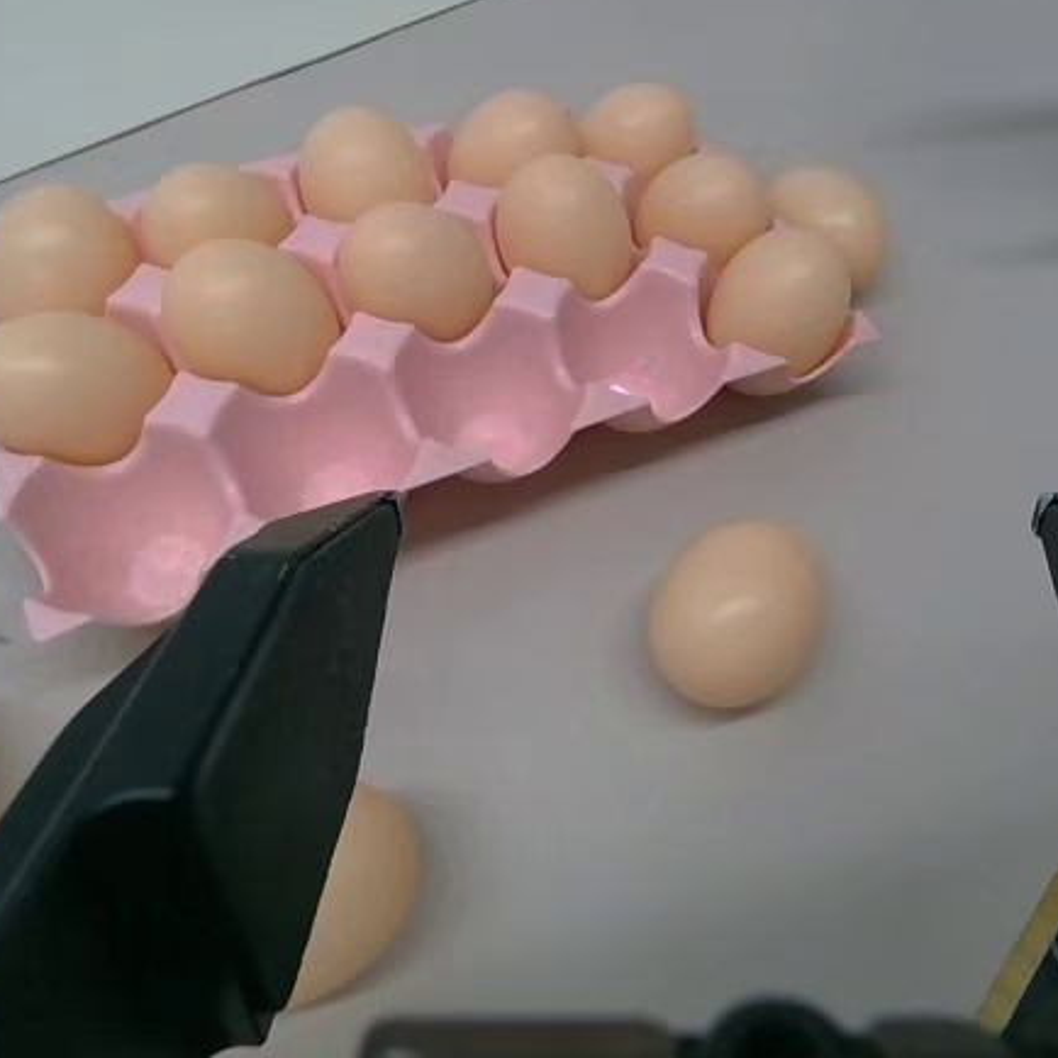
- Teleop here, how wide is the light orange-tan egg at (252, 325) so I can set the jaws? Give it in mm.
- ~41 mm
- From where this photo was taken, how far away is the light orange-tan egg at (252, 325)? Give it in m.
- ~0.235 m
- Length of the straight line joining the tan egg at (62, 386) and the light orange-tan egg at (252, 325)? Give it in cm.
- ~4.4 cm
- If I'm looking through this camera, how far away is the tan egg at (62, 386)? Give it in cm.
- ~22.0 cm
